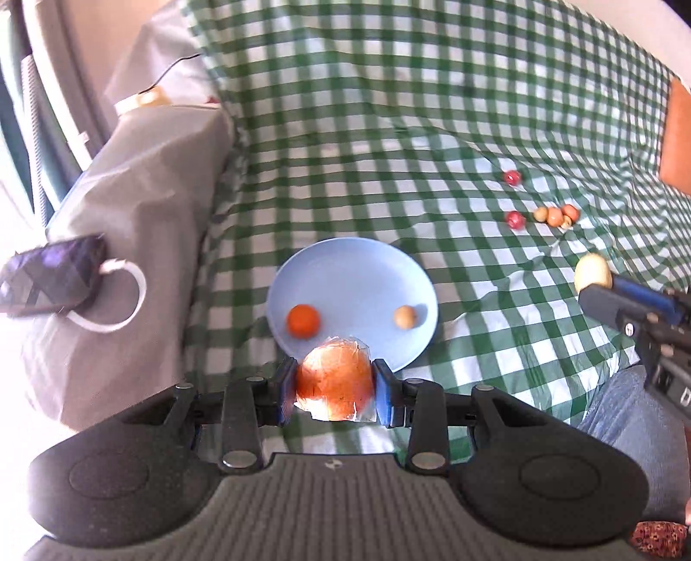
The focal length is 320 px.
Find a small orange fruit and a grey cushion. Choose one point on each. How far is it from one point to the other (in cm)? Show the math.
Small orange fruit: pixel (303, 319), depth ≈ 34.0 cm
Grey cushion: pixel (143, 193), depth ≈ 29.4 cm
Difference in the image plane ≈ 22.3 cm
Depth difference = 34.0 − 29.4 = 4.6 cm
Straight-line distance = √(difference in the image plane² + depth difference²) = √(22.3² + 4.6²) = 22.8 cm
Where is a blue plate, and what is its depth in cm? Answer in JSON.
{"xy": [354, 275], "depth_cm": 40.1}
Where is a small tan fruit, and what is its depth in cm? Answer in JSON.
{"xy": [405, 317], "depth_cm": 35.3}
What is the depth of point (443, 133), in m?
0.550
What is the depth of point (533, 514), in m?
0.038
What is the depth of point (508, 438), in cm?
6.2
